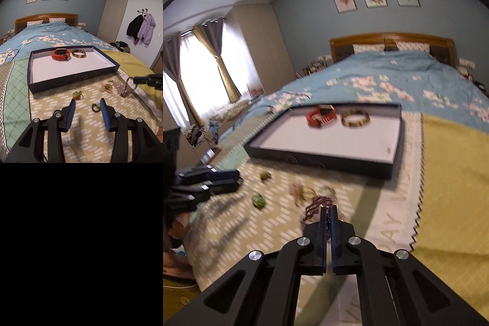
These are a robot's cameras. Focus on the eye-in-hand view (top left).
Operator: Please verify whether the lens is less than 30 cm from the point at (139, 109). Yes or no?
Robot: yes
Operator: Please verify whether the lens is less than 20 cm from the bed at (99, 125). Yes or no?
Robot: yes
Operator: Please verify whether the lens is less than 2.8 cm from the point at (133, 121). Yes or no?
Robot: no
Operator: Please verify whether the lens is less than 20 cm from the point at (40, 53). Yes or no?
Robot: no
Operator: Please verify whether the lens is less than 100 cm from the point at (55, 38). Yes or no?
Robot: yes
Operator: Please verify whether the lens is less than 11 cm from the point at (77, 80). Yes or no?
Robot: no
